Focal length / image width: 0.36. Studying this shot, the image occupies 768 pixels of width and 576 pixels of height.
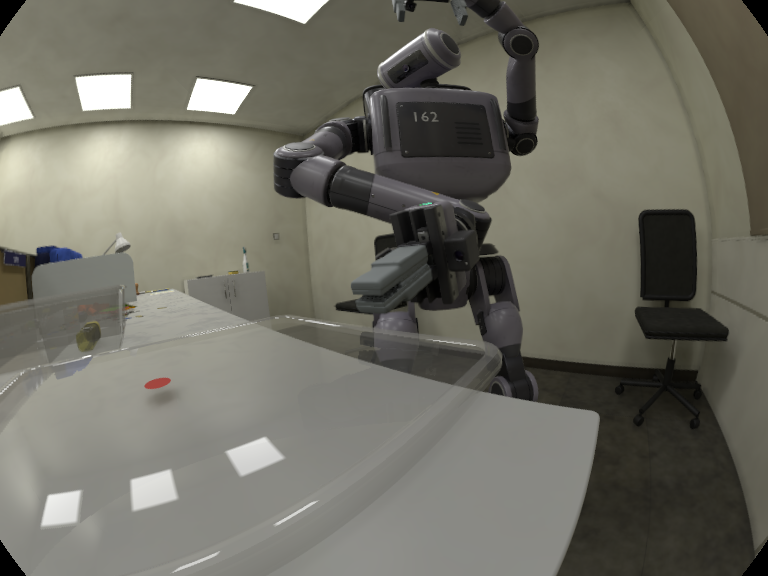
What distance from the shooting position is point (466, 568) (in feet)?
0.10

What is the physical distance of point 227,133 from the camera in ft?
8.27

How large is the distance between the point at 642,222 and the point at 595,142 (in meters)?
0.57

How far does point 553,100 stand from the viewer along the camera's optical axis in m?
1.29

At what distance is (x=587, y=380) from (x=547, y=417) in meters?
1.82

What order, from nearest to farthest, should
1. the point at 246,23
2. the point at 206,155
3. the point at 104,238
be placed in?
the point at 246,23 → the point at 104,238 → the point at 206,155

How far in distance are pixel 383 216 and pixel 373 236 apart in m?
2.27

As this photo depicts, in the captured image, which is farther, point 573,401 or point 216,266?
point 216,266

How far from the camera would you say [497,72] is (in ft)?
4.90

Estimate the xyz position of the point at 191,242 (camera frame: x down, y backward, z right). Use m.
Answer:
(-0.473, -2.370, -2.001)

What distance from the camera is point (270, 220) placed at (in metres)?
3.04

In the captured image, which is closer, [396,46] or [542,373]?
[542,373]

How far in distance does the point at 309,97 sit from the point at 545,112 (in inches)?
89.00

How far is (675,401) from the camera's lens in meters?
0.79

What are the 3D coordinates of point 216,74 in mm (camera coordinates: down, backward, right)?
(-1862, -1587, -1461)

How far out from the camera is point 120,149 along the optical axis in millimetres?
1639

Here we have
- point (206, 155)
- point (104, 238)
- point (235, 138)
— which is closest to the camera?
point (104, 238)

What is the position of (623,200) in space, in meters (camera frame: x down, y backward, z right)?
(-0.514, -1.139, 1.408)

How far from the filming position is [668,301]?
0.96 metres

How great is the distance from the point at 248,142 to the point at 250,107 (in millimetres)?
517

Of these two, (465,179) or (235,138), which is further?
(235,138)

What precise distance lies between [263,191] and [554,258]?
3.04 metres

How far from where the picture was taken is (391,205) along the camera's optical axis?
1.152 feet
